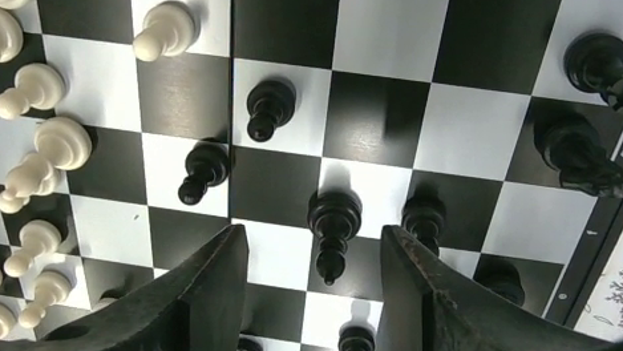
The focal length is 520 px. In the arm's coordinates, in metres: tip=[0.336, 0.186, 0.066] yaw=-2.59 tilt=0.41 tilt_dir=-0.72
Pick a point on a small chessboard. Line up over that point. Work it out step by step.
Small chessboard: at (419, 49)
Spot straight below the gripper: (325, 175)
Offset right in the picture ~ 0.029 m
Offset up in the picture ~ 0.045 m
Picture right, in the arm's axes = (cos(yaw), sin(yaw)) = (cos(-2.59), sin(-2.59)) = (-0.852, -0.524)
Picture up, in the arm's axes = (-sin(yaw), cos(yaw)) = (0.524, -0.852)
Move = offset right * picture right + offset up * picture up = 0.029 * (-0.852, -0.524) + 0.045 * (0.524, -0.852) = (-0.001, -0.054) m
Target = tip + move = (0.336, 0.186) + (-0.001, -0.054) = (0.335, 0.132) m
Length of the move = sqrt((-0.001)**2 + (-0.054)**2) = 0.054 m
Lined up before moving (within 0.02 m)? 0.054 >= 0.02, so no
